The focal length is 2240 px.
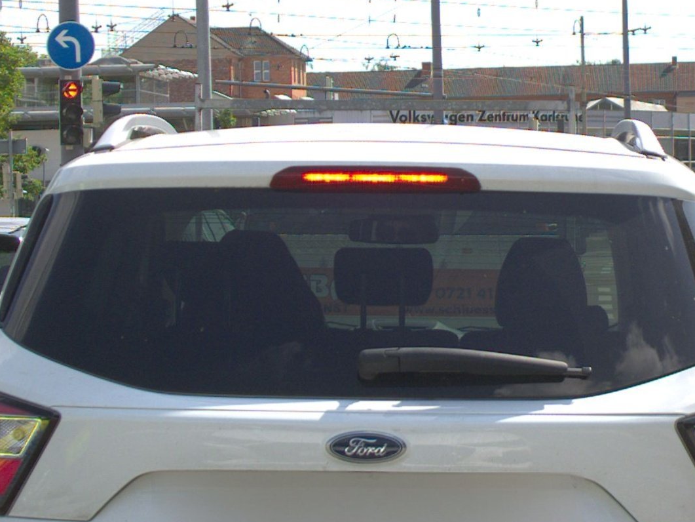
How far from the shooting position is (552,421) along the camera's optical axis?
3568 millimetres

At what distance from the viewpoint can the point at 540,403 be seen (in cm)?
357

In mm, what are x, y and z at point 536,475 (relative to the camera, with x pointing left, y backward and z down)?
(-297, -3520, 335)

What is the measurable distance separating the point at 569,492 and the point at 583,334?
26 cm

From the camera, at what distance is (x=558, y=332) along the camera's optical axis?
3556mm

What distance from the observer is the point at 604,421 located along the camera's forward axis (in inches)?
142

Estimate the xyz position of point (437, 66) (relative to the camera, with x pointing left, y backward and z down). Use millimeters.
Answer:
(-2918, -72343, -6226)

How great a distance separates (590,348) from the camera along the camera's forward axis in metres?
3.49

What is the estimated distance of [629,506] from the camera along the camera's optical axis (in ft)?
11.7

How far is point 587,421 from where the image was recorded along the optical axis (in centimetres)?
357

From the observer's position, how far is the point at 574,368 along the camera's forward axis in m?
3.54

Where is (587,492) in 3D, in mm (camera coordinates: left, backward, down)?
(-385, -3595, 369)

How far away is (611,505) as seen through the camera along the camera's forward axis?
3.56 metres

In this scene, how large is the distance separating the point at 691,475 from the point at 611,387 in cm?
20
